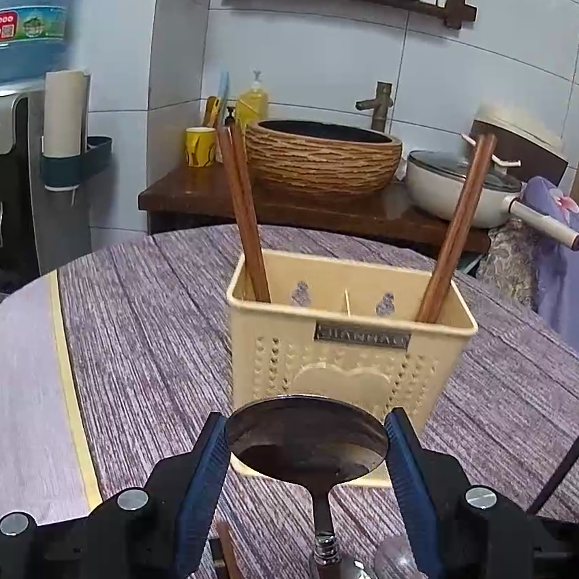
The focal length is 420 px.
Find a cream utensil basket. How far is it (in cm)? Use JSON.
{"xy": [349, 346], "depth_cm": 22.8}
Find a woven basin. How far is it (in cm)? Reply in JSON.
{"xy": [321, 154], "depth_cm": 81.7}
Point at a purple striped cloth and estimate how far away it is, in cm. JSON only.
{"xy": [142, 346], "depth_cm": 40.8}
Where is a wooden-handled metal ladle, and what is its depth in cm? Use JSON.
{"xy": [308, 439], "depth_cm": 11.1}
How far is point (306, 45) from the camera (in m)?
1.047
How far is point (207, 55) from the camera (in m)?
1.063
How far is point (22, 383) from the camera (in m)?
0.327
